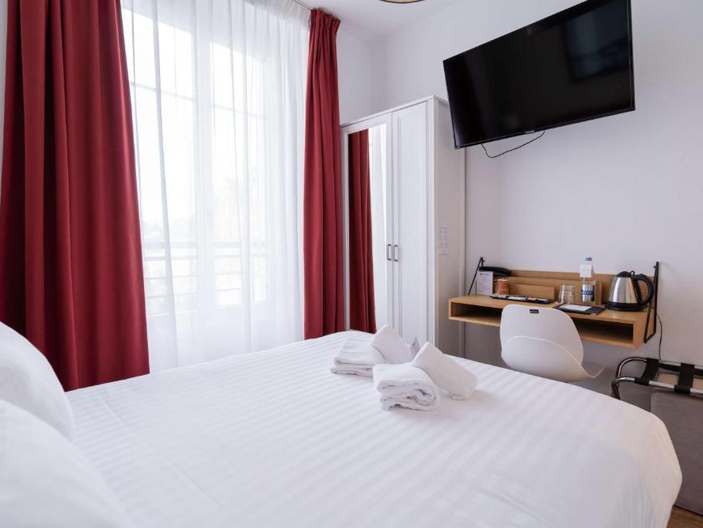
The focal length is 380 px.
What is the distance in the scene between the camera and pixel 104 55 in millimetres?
2138

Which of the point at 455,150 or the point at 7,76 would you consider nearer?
the point at 7,76

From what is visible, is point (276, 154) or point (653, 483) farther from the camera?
point (276, 154)

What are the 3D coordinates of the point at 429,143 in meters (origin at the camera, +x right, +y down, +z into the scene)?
(0.56, -0.86, 2.74)

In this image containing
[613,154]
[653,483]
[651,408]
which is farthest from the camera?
[613,154]

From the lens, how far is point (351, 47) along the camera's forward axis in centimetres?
354

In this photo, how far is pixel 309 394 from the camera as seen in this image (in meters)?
1.38

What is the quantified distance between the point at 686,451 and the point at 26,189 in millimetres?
3279

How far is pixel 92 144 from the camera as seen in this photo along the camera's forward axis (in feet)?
6.77

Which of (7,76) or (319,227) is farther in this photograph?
(319,227)

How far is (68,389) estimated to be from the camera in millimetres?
1981

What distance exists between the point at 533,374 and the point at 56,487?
2.13 meters

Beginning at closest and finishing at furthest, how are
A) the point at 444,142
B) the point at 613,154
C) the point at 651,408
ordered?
the point at 651,408 < the point at 613,154 < the point at 444,142

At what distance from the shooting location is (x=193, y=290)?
2514 mm

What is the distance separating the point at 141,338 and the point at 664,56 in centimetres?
339

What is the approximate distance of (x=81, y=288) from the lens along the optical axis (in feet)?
6.79

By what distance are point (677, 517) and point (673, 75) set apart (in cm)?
222

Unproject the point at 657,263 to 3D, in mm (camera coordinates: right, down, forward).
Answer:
(1745, -3, 2177)

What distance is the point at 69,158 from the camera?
2004mm

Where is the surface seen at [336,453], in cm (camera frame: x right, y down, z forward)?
(-4, 49, 99)

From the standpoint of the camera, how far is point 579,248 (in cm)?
249

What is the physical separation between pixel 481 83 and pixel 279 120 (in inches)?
58.6

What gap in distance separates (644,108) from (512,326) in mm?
1507
